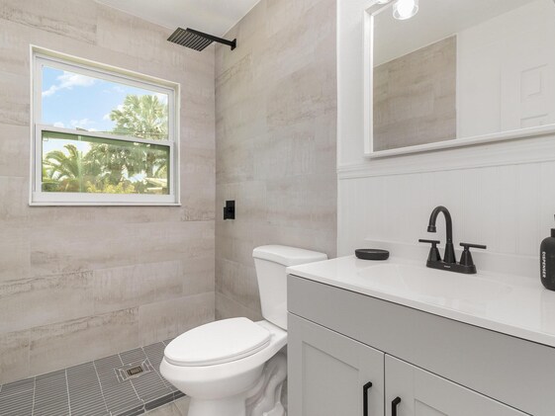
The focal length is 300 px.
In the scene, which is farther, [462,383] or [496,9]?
[496,9]

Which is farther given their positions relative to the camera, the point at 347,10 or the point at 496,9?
the point at 347,10

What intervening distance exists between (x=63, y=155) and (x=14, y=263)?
0.73m

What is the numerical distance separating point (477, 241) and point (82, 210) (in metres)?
2.25

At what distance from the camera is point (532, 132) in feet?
2.86

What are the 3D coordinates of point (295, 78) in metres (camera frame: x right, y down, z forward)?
(0.11, -0.75, 1.73)

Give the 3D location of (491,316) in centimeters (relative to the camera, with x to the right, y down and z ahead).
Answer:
(44, 22, 60)

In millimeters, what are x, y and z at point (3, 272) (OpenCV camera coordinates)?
(-1620, 381, 1805)

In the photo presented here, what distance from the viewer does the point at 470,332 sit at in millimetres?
612

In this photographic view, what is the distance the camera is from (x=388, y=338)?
76 centimetres

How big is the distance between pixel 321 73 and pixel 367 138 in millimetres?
498

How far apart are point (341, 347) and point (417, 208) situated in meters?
0.62

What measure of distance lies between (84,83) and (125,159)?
1.88 feet

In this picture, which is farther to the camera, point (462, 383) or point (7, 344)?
point (7, 344)

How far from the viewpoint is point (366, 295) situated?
82 centimetres

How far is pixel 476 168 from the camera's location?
101 centimetres

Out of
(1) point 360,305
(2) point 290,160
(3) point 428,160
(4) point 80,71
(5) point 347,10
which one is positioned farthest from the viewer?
(4) point 80,71

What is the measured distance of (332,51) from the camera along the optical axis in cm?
150

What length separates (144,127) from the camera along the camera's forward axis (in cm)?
234

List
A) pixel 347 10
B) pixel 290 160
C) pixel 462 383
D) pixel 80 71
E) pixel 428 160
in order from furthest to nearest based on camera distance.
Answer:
1. pixel 80 71
2. pixel 290 160
3. pixel 347 10
4. pixel 428 160
5. pixel 462 383

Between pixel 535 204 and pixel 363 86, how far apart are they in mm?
816

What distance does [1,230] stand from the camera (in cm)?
180

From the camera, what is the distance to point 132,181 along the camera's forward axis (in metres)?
2.27
